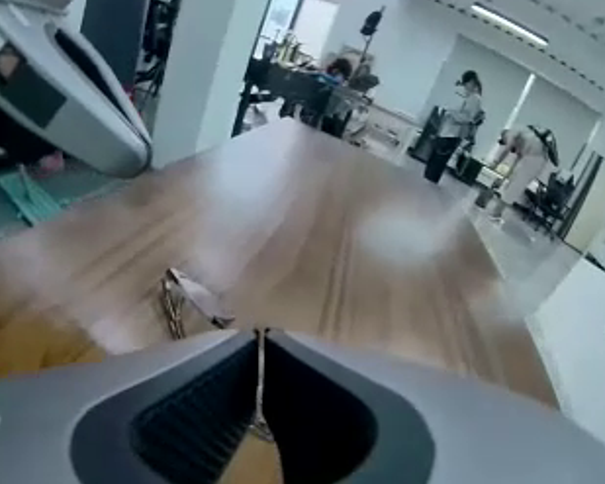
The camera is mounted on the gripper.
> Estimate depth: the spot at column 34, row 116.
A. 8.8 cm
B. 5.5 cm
A.
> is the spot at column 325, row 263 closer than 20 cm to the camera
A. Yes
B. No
B.
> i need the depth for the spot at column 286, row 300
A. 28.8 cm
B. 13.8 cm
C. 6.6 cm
A.
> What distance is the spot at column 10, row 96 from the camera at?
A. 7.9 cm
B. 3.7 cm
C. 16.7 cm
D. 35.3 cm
A.
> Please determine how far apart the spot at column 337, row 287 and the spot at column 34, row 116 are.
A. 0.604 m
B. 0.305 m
B.
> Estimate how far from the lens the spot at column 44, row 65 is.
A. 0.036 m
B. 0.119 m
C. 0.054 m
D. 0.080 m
D.
